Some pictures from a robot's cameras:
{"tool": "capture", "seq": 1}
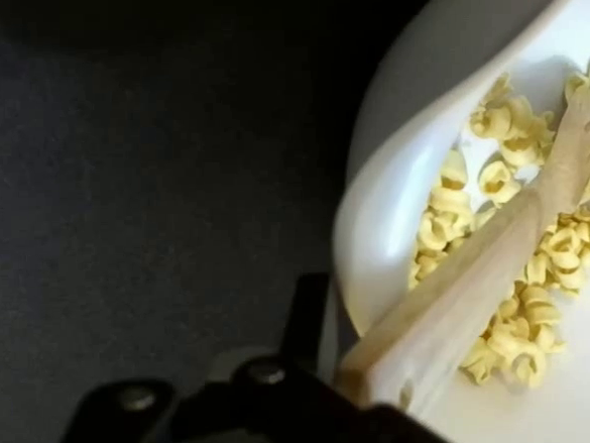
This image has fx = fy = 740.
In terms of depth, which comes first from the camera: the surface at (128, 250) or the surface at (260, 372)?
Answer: the surface at (260, 372)
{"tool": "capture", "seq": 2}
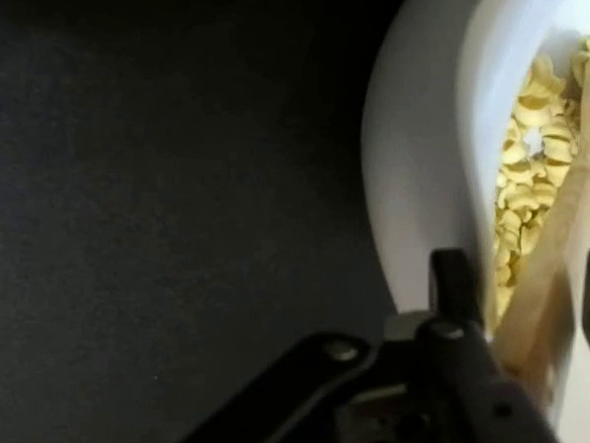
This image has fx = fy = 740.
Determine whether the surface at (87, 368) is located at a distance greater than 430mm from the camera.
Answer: no
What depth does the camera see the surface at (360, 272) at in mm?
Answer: about 362mm
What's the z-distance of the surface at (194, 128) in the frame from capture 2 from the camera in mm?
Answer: about 297mm
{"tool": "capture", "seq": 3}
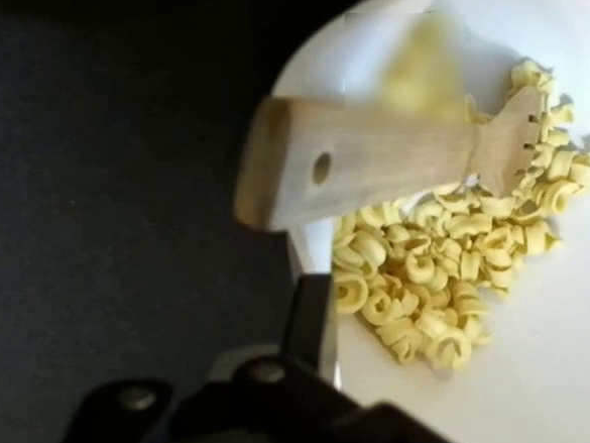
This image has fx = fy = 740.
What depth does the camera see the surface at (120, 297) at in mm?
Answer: about 337mm
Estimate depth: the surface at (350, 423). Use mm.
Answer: about 96mm
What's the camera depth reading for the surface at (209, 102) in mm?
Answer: about 325mm
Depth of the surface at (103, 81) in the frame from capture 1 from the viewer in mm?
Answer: about 280mm
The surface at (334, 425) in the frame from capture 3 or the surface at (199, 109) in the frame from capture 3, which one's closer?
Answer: the surface at (334, 425) in the frame from capture 3
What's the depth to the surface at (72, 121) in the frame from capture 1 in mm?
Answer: about 281mm
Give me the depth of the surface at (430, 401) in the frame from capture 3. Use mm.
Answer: about 353mm
